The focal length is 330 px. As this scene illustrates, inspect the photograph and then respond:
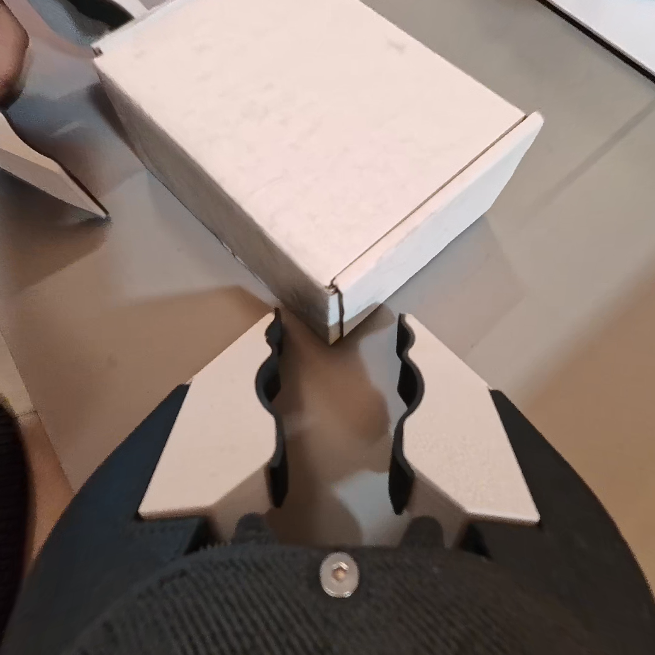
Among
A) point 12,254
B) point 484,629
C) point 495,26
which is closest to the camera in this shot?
point 484,629

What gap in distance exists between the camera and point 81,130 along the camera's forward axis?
0.210 metres

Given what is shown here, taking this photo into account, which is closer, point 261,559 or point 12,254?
point 261,559

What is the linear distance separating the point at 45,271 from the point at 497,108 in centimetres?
22.2

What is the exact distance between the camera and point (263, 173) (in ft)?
0.410

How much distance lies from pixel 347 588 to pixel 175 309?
0.150 m

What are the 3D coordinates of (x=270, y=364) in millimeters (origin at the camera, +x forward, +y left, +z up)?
(102, 17, -12)

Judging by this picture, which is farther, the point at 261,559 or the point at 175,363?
the point at 175,363

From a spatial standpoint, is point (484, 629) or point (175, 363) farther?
point (175, 363)

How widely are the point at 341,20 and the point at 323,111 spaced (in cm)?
5.1

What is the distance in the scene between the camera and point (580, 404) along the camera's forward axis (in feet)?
0.464

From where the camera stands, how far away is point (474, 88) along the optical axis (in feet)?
0.439

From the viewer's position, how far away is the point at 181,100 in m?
0.139

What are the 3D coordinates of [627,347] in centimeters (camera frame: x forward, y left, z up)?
(14.9, -13.9, -1.0)

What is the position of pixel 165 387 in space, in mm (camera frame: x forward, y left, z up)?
(155, 74, -28)

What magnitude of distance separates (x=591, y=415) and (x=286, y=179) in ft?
0.524

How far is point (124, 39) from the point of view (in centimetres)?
15.1

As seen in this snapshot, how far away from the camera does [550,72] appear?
208 millimetres

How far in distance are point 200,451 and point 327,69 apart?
0.491ft

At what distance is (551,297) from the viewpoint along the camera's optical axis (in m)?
0.159

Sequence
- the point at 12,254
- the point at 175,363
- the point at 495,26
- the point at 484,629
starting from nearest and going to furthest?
1. the point at 484,629
2. the point at 175,363
3. the point at 12,254
4. the point at 495,26

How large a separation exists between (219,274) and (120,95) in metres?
0.080

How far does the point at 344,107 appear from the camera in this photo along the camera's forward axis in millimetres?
134
